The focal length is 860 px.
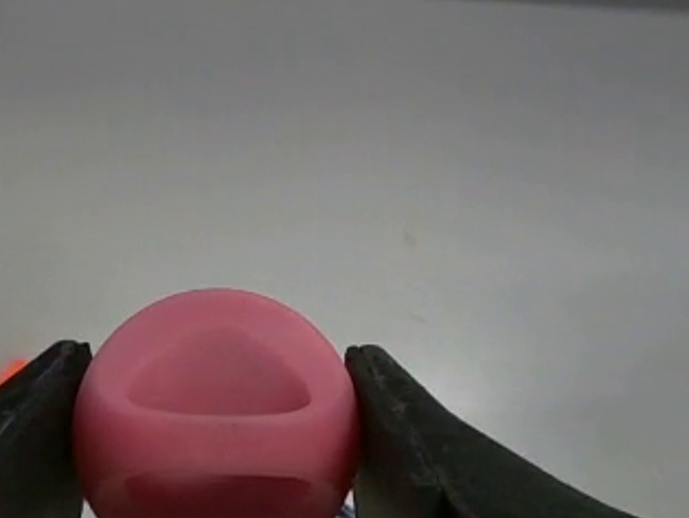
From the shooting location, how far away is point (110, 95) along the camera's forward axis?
0.502m

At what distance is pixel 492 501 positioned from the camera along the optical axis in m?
0.081

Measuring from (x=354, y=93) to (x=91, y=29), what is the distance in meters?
0.171

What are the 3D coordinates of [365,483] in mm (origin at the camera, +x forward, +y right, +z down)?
(118, 3, 31)

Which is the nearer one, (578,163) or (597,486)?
(597,486)

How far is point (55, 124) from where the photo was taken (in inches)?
19.00

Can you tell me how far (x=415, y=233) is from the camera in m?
0.524

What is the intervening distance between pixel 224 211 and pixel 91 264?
0.084m

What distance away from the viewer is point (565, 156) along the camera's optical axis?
58.9 cm

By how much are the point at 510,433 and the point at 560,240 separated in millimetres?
137

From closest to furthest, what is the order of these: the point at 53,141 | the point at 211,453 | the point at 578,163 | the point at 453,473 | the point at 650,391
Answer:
the point at 453,473 → the point at 211,453 → the point at 53,141 → the point at 650,391 → the point at 578,163

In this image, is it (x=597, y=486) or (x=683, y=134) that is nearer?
(x=597, y=486)

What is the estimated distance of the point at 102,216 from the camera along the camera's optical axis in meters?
0.466

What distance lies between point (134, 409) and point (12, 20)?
0.457 m

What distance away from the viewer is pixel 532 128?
1.940ft

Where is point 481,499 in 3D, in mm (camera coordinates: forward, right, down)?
(81, 13, 22)

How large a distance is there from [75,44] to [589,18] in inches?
14.85

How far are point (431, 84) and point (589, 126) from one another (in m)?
0.115

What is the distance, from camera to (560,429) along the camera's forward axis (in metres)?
0.496

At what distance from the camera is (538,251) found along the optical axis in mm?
547

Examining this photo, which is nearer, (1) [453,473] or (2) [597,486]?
(1) [453,473]

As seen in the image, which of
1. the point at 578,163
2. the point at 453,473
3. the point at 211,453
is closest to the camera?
the point at 453,473

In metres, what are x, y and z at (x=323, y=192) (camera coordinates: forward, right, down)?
(0.518, -0.014, -0.040)
